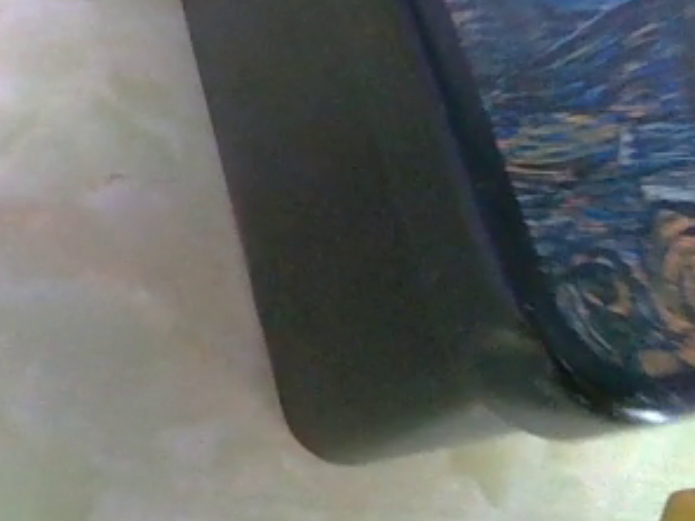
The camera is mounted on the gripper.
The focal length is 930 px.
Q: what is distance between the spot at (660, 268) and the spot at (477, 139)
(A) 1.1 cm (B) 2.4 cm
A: B
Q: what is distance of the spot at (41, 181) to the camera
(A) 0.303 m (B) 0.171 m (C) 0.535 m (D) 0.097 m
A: B
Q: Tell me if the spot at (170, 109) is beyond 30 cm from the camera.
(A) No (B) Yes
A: A
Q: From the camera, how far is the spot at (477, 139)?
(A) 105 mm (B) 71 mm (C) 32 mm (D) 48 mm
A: A
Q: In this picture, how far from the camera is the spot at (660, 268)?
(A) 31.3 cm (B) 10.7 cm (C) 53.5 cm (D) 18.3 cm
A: B
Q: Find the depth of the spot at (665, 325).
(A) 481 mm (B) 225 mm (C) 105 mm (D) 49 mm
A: C
